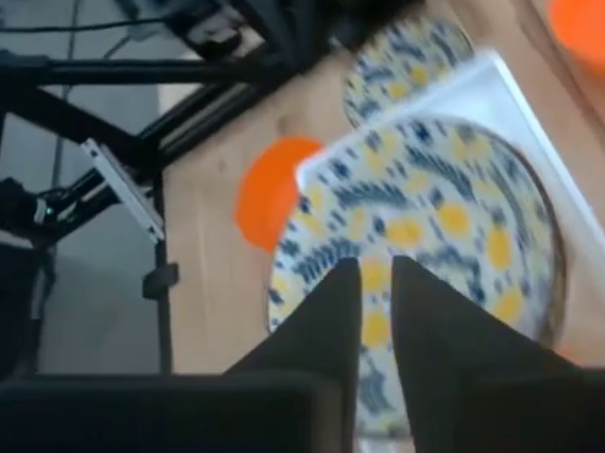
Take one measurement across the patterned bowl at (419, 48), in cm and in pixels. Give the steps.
Physical size ≈ 11.6 cm
Edge pixels: (344, 95), (455, 26)
Size in the image = √((455 - 344)² + (95 - 26)²) = 131 px
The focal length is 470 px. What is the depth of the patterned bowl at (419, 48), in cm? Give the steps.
Depth = focal length × physical size / size in the image = 470 × 11.6 / 131 = 41.6 cm
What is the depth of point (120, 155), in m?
0.606
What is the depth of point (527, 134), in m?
0.234
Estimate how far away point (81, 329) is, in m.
2.040
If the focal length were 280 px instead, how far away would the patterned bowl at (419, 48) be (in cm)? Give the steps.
Depth = focal length × physical size / size in the image = 280 × 11.6 / 131 = 24.8 cm
